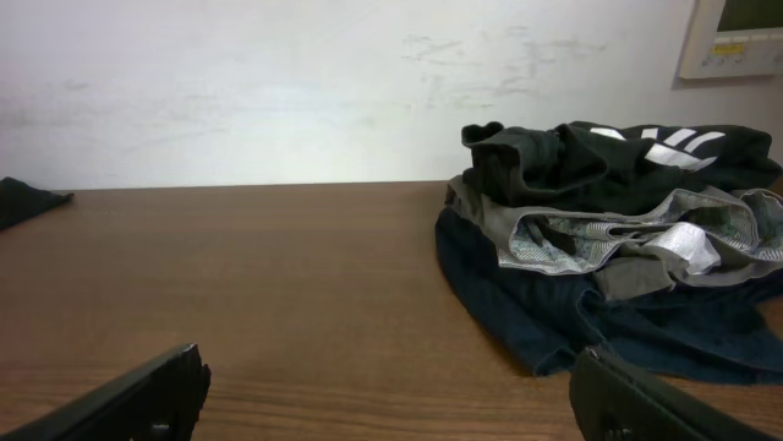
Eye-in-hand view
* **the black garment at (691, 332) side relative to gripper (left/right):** right
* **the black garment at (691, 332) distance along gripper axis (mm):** 158
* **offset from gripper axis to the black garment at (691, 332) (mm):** right: 222, down: 124
